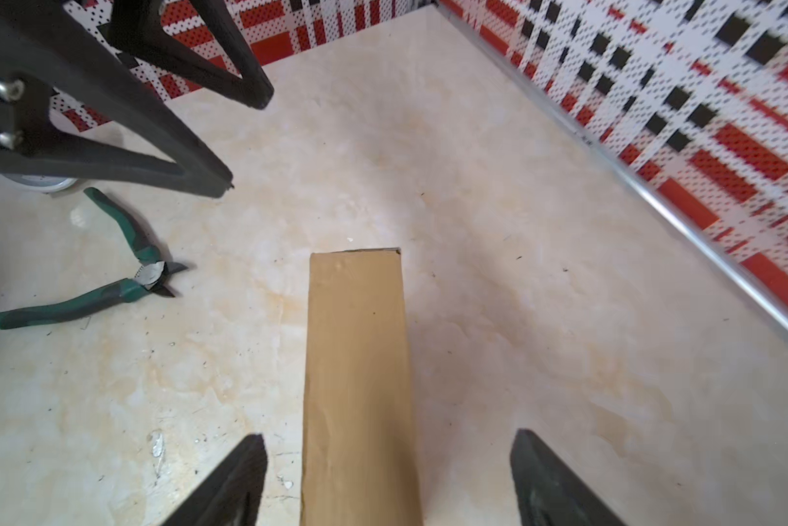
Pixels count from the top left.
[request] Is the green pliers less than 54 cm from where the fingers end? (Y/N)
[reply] Y
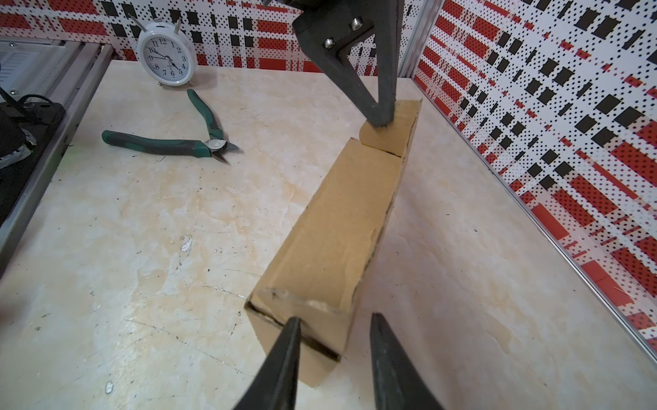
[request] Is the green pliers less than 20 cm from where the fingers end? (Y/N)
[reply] N
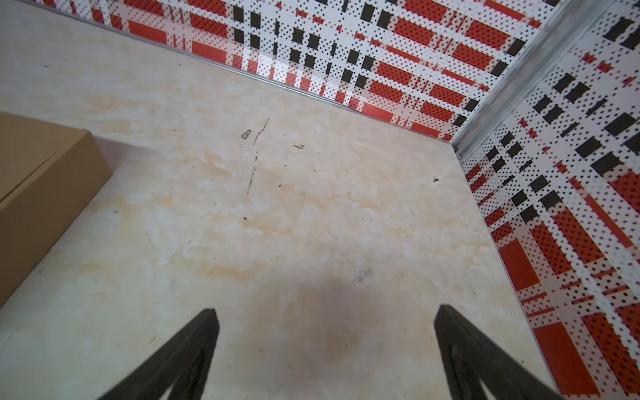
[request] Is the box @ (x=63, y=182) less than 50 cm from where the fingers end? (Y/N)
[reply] Y
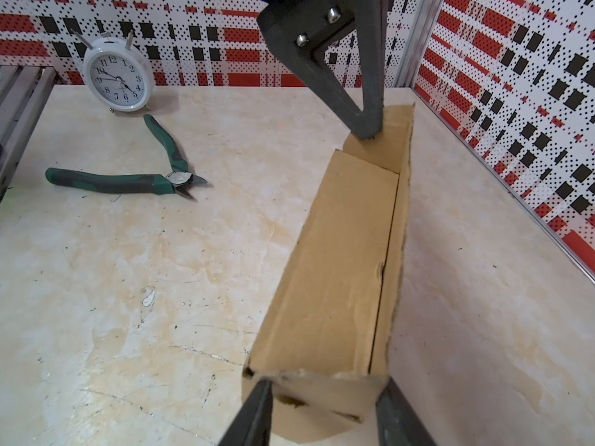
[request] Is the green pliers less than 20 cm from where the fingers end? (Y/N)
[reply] N
